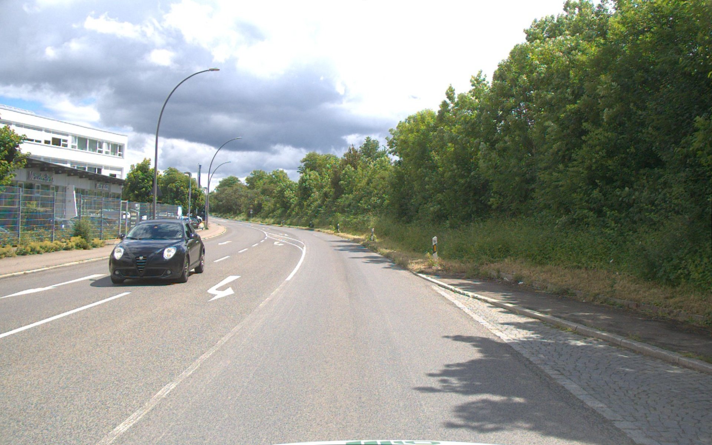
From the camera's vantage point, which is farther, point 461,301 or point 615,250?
point 615,250

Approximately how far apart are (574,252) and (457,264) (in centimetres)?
408

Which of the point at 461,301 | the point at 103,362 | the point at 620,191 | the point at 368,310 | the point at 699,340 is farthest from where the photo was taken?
the point at 620,191

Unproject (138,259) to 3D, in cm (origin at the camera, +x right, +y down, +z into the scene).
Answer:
(-511, 88, 1371)

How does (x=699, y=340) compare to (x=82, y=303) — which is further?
(x=82, y=303)

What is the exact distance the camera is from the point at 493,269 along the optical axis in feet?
57.4

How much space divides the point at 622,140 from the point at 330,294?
7.85 meters

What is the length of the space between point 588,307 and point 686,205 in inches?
117

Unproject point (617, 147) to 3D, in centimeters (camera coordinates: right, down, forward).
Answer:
(620, -166, 1455)

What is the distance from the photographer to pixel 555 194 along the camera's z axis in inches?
683

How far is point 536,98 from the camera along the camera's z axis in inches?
812

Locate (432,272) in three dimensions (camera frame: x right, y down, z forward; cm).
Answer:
(210, 151, 1768)

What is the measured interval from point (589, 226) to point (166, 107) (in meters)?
27.5

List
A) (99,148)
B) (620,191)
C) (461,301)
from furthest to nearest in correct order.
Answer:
(99,148), (620,191), (461,301)

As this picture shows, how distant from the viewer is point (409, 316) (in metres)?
9.75

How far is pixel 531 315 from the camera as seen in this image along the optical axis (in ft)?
33.2

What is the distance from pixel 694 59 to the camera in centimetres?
1201

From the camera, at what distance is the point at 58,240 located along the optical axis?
22.7 metres

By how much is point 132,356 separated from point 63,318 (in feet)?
9.98

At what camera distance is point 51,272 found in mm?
16500

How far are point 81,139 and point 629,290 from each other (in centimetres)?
7219

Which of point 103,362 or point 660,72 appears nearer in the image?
point 103,362

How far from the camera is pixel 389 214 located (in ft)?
153
